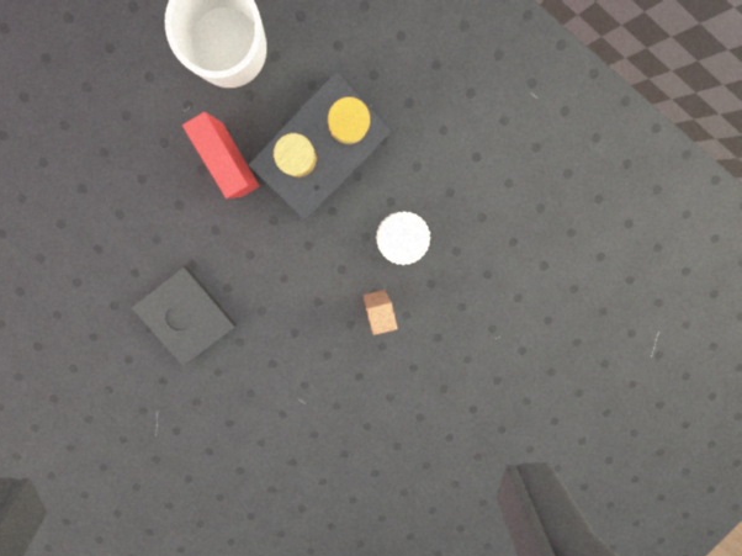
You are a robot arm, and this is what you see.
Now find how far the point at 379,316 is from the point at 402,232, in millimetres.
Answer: 90
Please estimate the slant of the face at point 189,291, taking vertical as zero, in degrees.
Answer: 90
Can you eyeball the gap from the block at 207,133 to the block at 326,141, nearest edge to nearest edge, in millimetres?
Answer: 4
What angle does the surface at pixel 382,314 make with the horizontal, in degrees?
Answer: 0
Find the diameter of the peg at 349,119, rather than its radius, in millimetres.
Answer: 37
